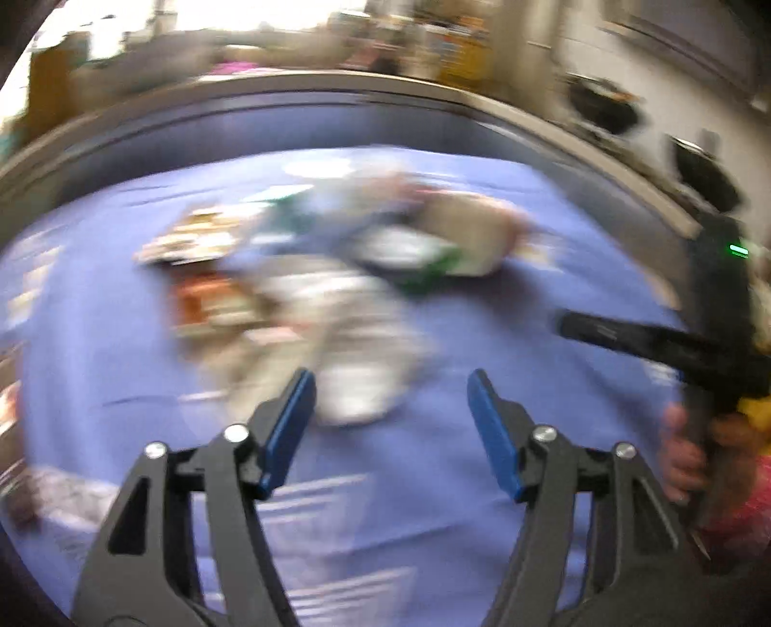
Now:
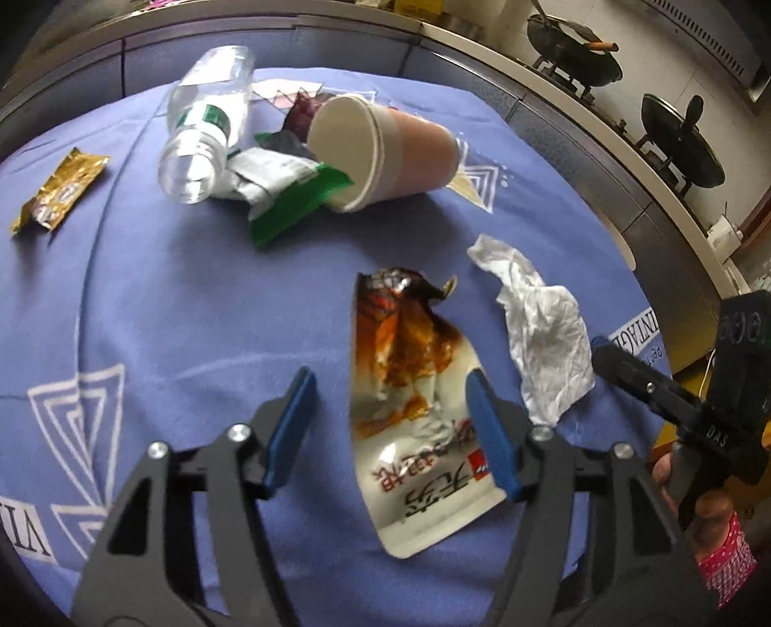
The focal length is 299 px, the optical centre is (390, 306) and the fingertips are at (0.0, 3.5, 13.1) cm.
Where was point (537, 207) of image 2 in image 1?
[588, 267]
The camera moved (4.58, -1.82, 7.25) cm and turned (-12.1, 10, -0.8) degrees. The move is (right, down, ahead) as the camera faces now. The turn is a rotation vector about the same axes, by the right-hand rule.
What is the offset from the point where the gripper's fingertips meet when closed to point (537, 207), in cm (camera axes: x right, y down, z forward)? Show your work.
Same point in image 1: (588, 267)
Lens distortion: too large to triangulate
Depth ~ 26.9 cm
Right of the camera ~ 15.1 cm
Down from the camera ~ -10.2 cm
Offset = (right, down, depth) - fingertips = (15.1, -10.2, 26.9) - (0.0, 3.5, 13.1) = (15.1, -13.7, 13.8) cm
Between the fingers? no
